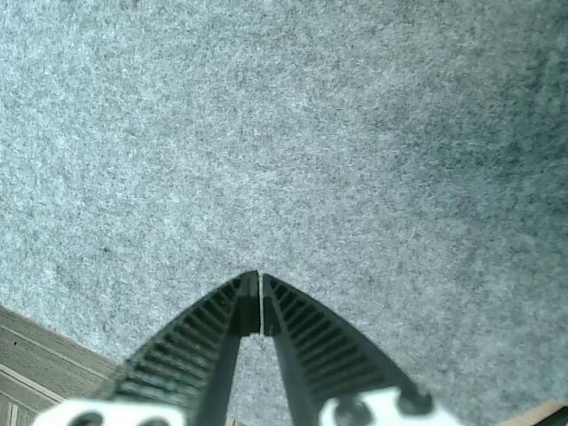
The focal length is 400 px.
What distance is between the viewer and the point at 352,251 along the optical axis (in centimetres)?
22.1

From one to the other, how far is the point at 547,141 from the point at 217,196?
173mm

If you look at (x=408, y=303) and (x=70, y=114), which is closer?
(x=408, y=303)

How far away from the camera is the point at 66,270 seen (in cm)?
28.8

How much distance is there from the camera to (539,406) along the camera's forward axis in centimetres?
19.8

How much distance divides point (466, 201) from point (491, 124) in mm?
38

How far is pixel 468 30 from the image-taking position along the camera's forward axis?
0.190 m

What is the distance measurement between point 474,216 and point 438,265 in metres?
0.031

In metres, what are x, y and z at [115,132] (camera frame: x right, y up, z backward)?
(-0.108, 0.052, -0.260)

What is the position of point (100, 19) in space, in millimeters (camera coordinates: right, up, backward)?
(-114, 122, -252)

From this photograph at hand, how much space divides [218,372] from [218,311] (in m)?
0.023

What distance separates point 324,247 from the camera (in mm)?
226

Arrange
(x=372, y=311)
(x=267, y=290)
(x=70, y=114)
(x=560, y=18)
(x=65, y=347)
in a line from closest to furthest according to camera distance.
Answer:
1. (x=267, y=290)
2. (x=560, y=18)
3. (x=372, y=311)
4. (x=70, y=114)
5. (x=65, y=347)

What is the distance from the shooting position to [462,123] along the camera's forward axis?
0.196 meters

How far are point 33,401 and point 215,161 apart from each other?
1.530m

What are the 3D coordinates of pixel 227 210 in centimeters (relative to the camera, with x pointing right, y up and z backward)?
(-3.3, 0.2, -24.2)

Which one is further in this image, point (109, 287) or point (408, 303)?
point (109, 287)

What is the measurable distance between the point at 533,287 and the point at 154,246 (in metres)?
0.217

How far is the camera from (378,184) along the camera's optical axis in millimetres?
212

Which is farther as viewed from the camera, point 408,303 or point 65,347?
point 65,347

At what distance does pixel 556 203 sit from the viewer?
0.618 ft

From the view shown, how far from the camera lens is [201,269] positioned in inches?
10.00

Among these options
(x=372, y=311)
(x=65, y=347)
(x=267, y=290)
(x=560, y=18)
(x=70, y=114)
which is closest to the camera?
(x=267, y=290)
